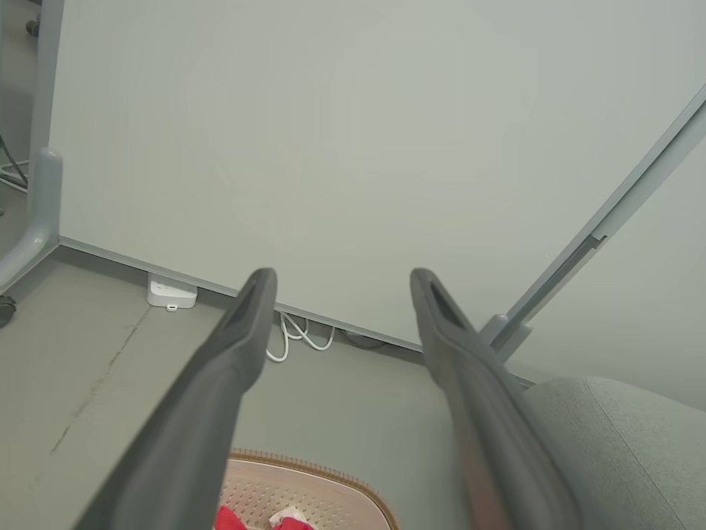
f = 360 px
Relative to the camera, the spot at (67, 43) sits at a depth of 48.8 centimetres.
A string stretched from the spot at (585, 96) to the basket @ (304, 489) would measure 73.9 centimetres.
The spot at (585, 96) sits 57.7 centimetres from the camera.
A string stretched from the spot at (48, 276) to the spot at (557, 132) would measure 97.6 centimetres.
In this image, the depth of the basket @ (304, 489) is roughly 46.2 centimetres.
From the viewpoint of this photo, the spot at (65, 157) is 57.7 centimetres away.
From where the picture was taken, the spot at (278, 457) is about 43.7 centimetres away.
The estimated depth of the spot at (704, 475) from the camera is 43.6 centimetres.
